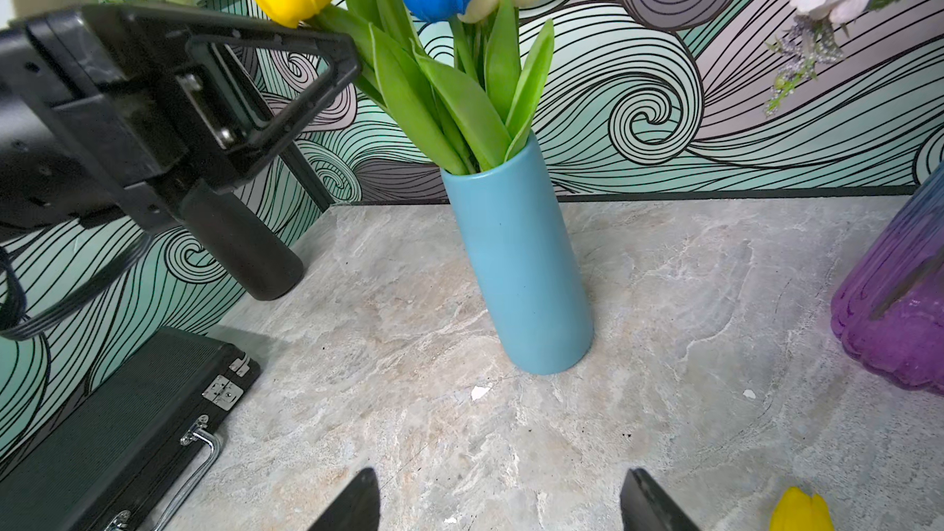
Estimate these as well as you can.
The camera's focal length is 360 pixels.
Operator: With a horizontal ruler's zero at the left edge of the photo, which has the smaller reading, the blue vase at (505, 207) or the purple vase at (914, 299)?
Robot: the blue vase
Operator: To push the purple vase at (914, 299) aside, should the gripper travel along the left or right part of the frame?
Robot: right
